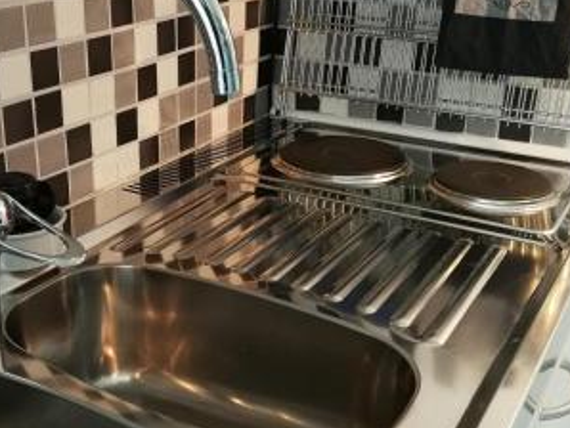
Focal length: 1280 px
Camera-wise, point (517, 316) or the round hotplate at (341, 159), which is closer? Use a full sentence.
In this photo, of point (517, 316) and the round hotplate at (341, 159), the one closer to the camera is point (517, 316).
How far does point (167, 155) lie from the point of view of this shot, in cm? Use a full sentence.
Point (167, 155) appears at a camera distance of 164 cm.
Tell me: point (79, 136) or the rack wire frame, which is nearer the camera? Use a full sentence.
Between the rack wire frame and point (79, 136), the nearer to the camera turns out to be point (79, 136).
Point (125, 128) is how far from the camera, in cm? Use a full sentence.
Relative to the camera, point (125, 128) sits at a depth of 156 cm.
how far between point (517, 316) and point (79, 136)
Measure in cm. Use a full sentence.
The vector from point (517, 316) to point (79, 136) has a length of 53 cm.
